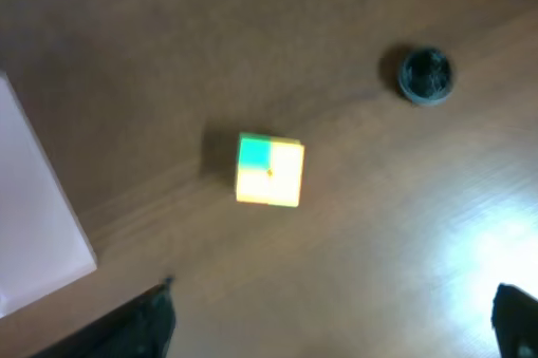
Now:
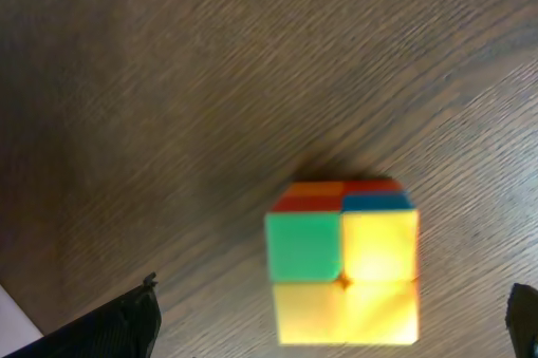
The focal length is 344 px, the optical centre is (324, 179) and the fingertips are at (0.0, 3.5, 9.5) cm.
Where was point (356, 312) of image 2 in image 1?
[273, 186]
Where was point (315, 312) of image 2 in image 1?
[256, 184]
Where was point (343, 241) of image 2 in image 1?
[271, 154]
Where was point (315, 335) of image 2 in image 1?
[254, 195]
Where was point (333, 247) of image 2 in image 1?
[267, 156]
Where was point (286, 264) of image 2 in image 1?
[246, 160]
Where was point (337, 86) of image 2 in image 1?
[278, 100]
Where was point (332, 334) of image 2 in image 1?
[262, 195]
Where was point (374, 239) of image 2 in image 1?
[285, 155]
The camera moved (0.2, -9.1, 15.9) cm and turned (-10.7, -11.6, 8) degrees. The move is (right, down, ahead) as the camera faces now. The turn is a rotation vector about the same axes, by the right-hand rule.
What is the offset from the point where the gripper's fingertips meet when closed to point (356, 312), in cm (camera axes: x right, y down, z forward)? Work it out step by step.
In image 1: (273, 186)
Lens distortion: small
With the camera's turn undone = (273, 186) rotated by (10.7, 11.6, -8) degrees = (340, 124)
Disparity in y = 124 − 312 = -188 px
Pixels from centre = 124 − 179 = -55 px
Depth = (focal length × move down − pixels from centre × move ahead) ÷ disparity = (344 × (-9.1) − (-55) × 15.9) ÷ (-188) = (-3130.4 − (-874.5)) ÷ (-188) = -2255.9 ÷ (-188) = 12.0 cm
Right of the camera = (x − centre x) × depth ÷ focal length = (356 − 324) × 12.0 ÷ 344 = 1.1 cm
Down from the camera = (y − centre y) × depth ÷ focal length = (312 − 179) × 12.0 ÷ 344 = 4.6 cm
From the fingertips = (right, down, depth) − fingertips = (1.1, 4.6, 12.0) − (0.0, 3.5, 9.5) = (1.1, 1.1, 2.5) cm
If I closed now, would that point be between the fingertips? no
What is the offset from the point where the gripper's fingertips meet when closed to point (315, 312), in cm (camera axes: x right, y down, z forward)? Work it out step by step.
In image 1: (256, 184)
Lens distortion: small
With the camera's turn undone = (256, 184) rotated by (10.7, 11.6, -8) degrees = (323, 124)
Disparity in y = 124 − 312 = -188 px
Pixels from centre = 124 − 179 = -55 px
Depth = (focal length × move down − pixels from centre × move ahead) ÷ disparity = (344 × (-9.1) − (-55) × 15.9) ÷ (-188) = (-3130.4 − (-874.5)) ÷ (-188) = -2255.9 ÷ (-188) = 12.0 cm
Right of the camera = (x − centre x) × depth ÷ focal length = (315 − 324) × 12.0 ÷ 344 = -0.3 cm
Down from the camera = (y − centre y) × depth ÷ focal length = (312 − 179) × 12.0 ÷ 344 = 4.6 cm
From the fingertips = (right, down, depth) − fingertips = (-0.3, 4.6, 12.0) − (0.0, 3.5, 9.5) = (-0.3, 1.1, 2.5) cm
If I closed now, would that point be between the fingertips? no
